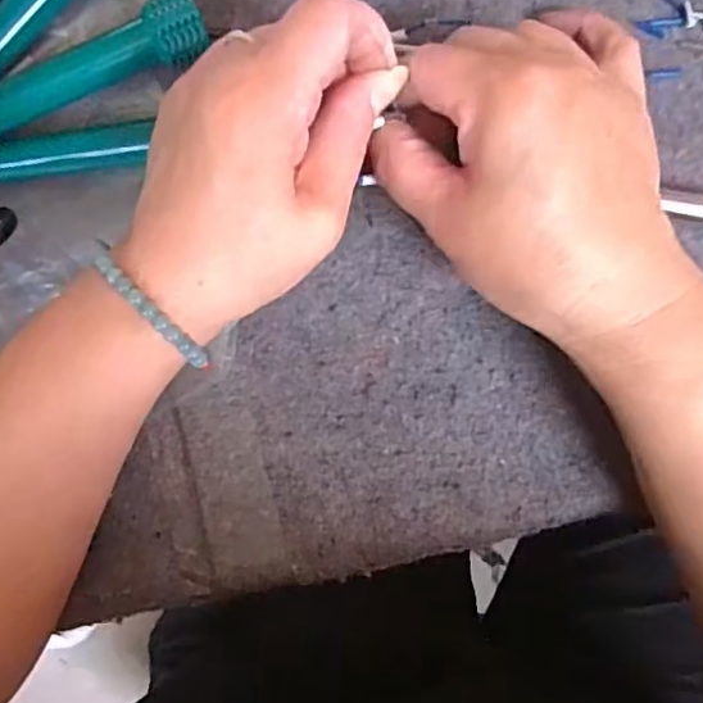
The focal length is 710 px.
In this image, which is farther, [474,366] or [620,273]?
[474,366]

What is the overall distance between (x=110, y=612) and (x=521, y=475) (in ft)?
0.566

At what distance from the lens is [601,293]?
0.716ft

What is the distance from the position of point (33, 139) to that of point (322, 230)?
0.139m

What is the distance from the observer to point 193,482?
0.902ft

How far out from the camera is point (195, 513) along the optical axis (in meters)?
0.274

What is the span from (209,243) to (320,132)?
5.2 centimetres

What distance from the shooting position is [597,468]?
0.272m

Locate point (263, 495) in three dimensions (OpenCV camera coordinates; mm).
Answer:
(-35, 57, 273)

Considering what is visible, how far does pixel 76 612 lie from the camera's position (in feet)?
0.895

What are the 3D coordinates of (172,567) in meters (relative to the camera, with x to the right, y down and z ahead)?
(-0.071, 0.086, 0.274)

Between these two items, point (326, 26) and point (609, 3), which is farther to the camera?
point (609, 3)

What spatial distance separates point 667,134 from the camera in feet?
0.923

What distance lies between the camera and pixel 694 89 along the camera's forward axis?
28.2 centimetres

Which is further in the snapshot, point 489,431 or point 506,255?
point 489,431

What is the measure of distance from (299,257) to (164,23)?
4.58 inches

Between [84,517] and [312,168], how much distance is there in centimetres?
14.6

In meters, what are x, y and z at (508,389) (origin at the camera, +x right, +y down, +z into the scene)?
(0.058, 0.015, 0.276)

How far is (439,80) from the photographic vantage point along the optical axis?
0.232 m

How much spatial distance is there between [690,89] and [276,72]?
0.168 m

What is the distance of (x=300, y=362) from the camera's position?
0.278 meters
